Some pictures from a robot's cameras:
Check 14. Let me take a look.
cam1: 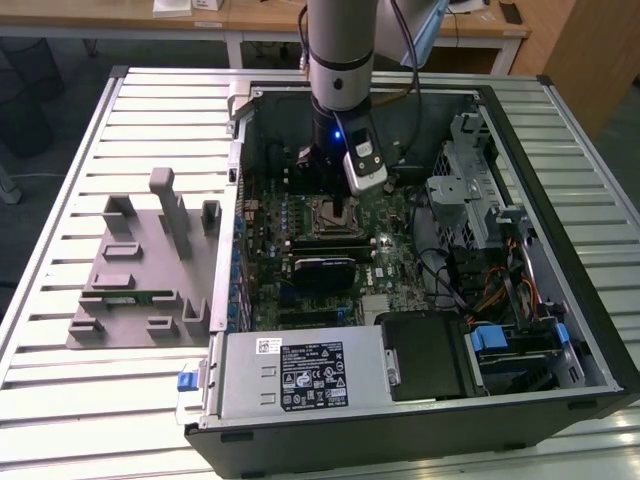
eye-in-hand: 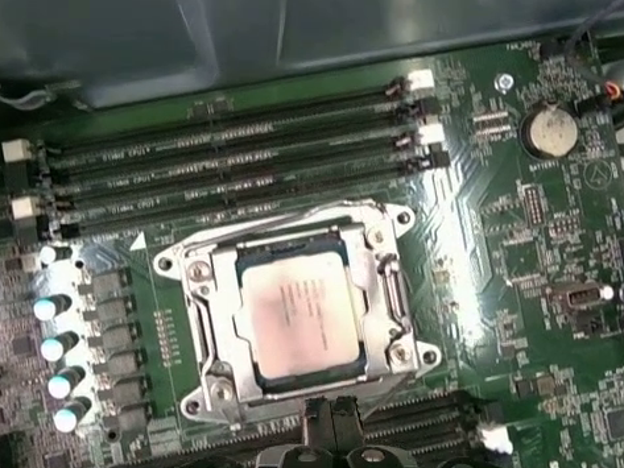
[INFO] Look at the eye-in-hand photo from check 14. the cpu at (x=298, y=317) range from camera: 19.7 centimetres
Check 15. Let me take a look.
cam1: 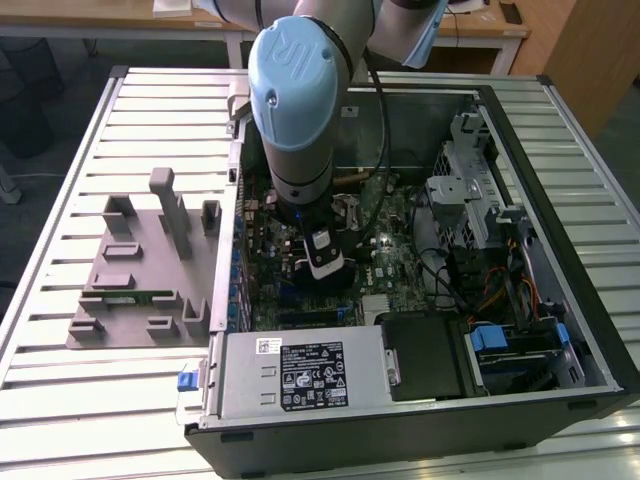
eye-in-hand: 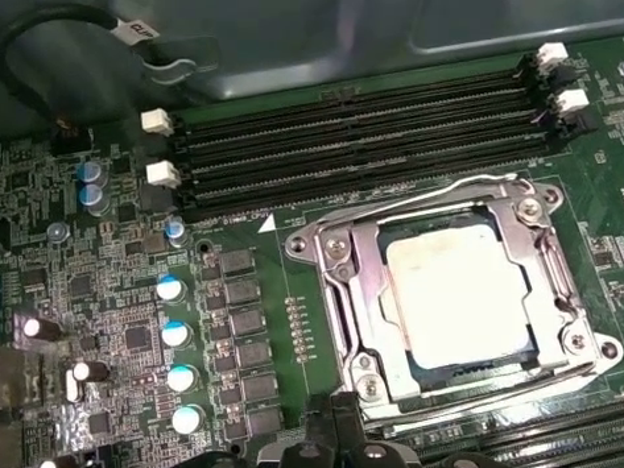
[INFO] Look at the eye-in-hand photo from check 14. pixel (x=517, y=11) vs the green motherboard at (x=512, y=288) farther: The green motherboard at (x=512, y=288)
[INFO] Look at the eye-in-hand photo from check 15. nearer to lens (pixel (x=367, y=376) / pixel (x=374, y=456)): Pixel (x=374, y=456)
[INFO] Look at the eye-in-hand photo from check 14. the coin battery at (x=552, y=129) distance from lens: 20.9 centimetres
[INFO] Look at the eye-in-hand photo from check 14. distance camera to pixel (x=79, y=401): 19.7 centimetres
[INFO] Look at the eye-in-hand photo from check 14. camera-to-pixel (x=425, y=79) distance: 19.1 centimetres
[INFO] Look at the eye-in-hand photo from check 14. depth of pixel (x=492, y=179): 21.3 centimetres
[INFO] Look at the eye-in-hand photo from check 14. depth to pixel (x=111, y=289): 19.1 centimetres
